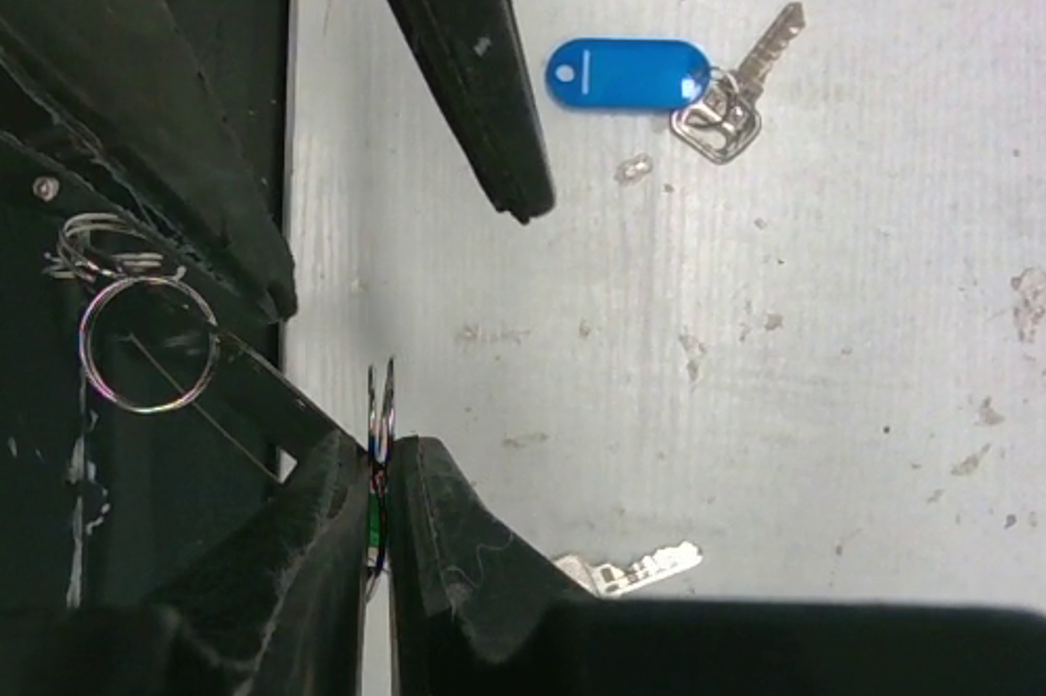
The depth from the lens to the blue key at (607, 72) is 27.8 centimetres.
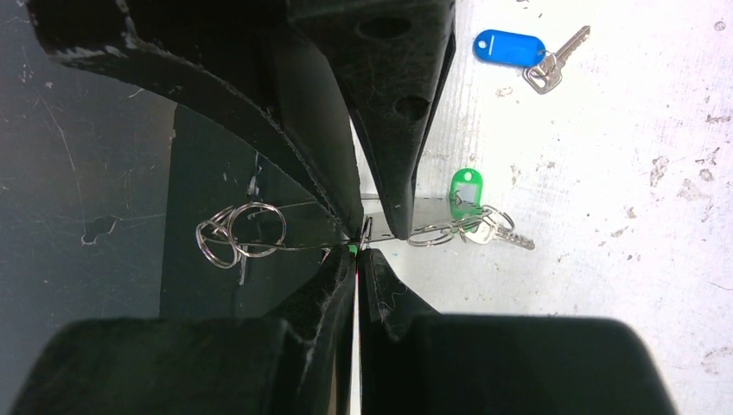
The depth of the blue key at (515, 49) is 26.0 centimetres.
